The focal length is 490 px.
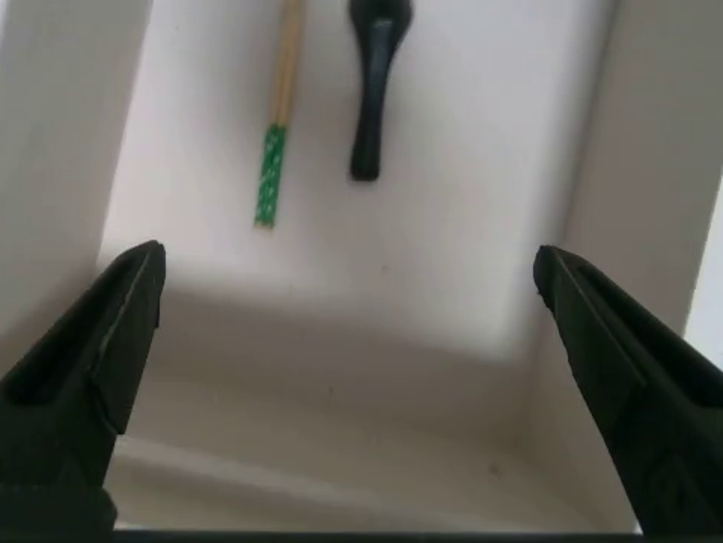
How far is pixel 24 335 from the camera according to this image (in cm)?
26.6

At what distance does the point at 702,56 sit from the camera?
0.234m

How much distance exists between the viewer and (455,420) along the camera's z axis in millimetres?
341

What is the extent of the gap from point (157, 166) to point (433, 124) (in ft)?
0.627

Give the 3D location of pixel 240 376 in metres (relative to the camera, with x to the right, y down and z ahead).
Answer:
(-0.085, 0.073, 0.338)

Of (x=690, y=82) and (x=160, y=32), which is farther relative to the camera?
(x=160, y=32)

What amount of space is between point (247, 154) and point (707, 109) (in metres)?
0.250

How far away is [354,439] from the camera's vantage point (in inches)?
11.26

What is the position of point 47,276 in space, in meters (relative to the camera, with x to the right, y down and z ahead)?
(-0.186, 0.003, 0.276)

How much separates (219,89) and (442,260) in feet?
0.628

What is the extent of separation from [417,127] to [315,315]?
145 mm

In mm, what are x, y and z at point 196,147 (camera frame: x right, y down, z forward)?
(-114, -86, 332)

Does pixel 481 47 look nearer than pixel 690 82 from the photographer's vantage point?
No

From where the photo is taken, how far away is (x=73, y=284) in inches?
12.09

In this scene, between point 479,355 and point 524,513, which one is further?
point 479,355

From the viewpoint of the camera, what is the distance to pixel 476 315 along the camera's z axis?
0.339m

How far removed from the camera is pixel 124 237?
1.098ft

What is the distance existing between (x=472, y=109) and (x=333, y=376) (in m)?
0.203

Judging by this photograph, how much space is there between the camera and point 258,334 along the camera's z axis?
0.337 m

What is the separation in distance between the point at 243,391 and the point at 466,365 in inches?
5.98

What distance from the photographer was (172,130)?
1.087 feet
